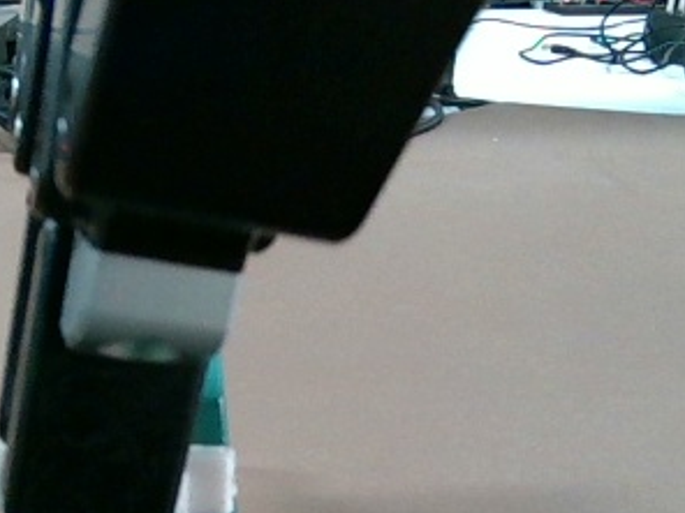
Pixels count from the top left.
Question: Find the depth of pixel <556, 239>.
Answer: 405 millimetres

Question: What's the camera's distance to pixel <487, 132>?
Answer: 578 millimetres

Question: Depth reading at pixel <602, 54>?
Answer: 910 millimetres

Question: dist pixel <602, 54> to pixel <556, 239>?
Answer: 555 millimetres

